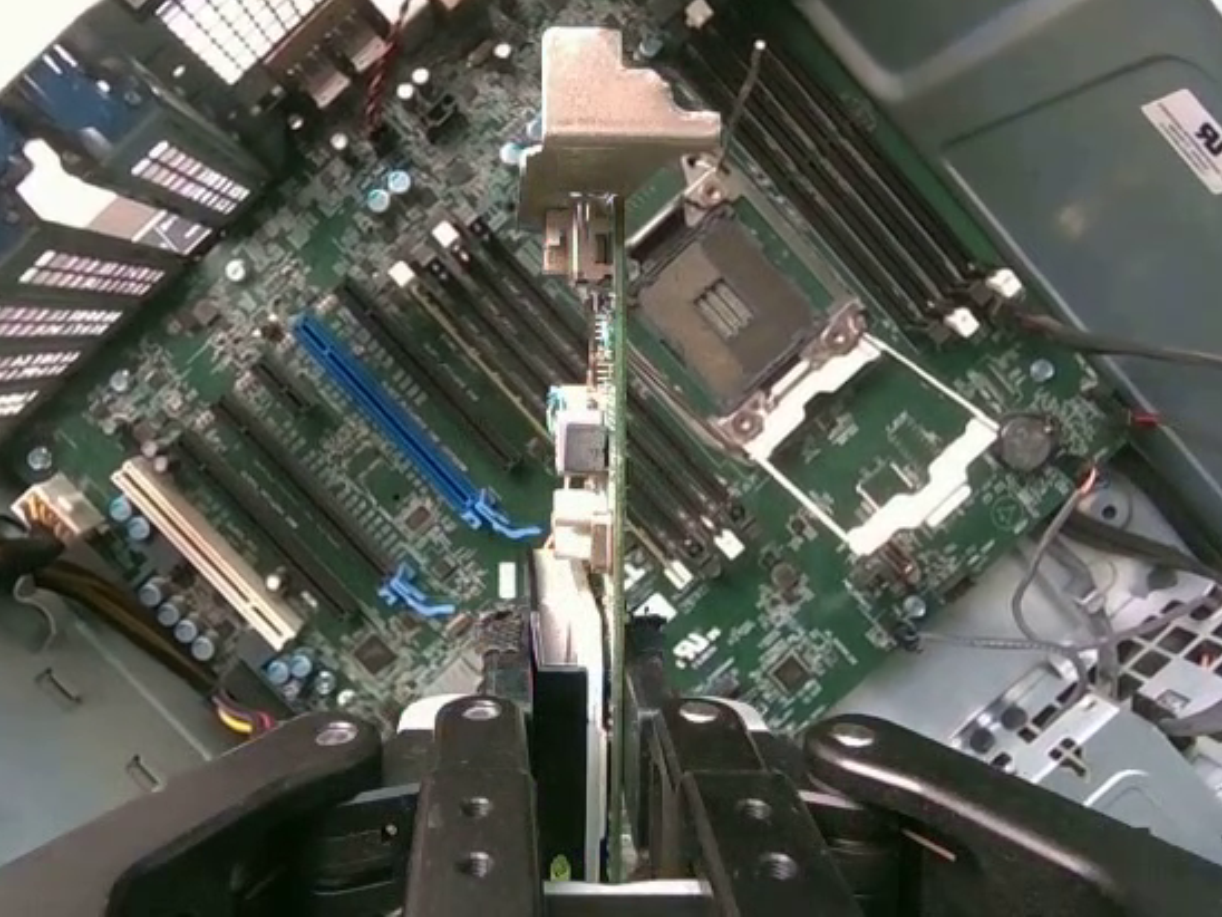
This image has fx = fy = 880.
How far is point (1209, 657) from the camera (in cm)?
31.3
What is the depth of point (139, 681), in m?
0.301
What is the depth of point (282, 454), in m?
0.321
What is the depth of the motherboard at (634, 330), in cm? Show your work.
True span ≈ 30.6 cm
Opposite edges: (263, 679), (871, 108)
Apparent span = √((871 - 263)² + (679 - 108)²) = 834 px
Depth = focal length × true span / apparent span = 880 × 30.6 / 834 = 32.3 cm
